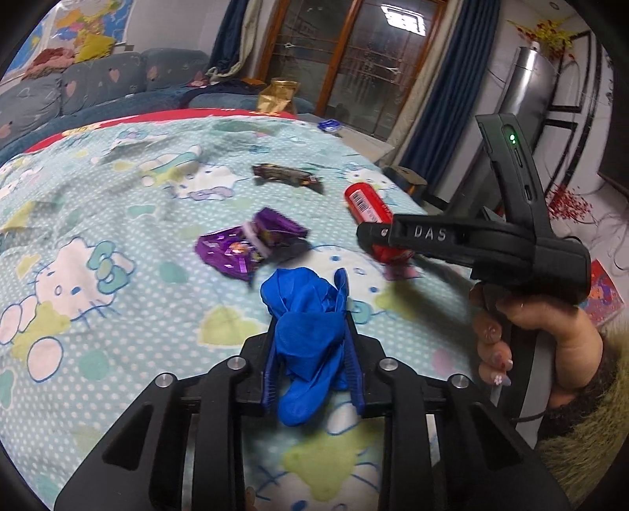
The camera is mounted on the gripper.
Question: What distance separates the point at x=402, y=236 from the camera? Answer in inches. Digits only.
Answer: 5.6

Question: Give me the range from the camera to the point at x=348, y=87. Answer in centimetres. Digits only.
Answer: 200.8

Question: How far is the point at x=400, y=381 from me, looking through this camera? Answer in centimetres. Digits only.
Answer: 6.6

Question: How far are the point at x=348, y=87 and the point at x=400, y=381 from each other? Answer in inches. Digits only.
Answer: 104.7

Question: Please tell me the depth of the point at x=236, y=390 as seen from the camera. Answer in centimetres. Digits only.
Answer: 6.6

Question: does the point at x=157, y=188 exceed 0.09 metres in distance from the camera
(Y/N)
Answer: Y

